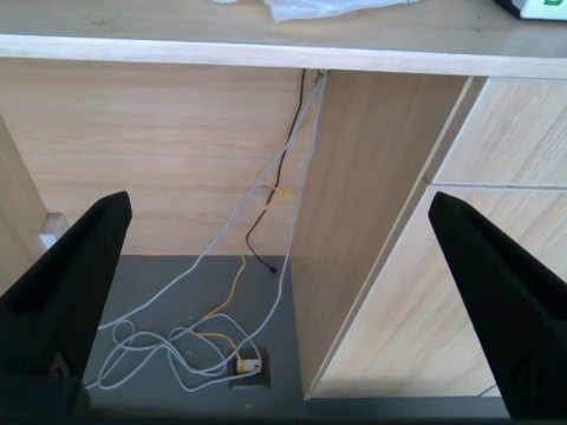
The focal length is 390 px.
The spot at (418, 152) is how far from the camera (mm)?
459

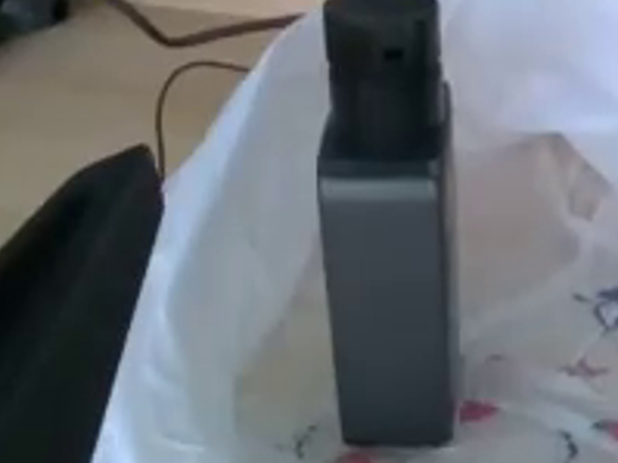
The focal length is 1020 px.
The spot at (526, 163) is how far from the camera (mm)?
421

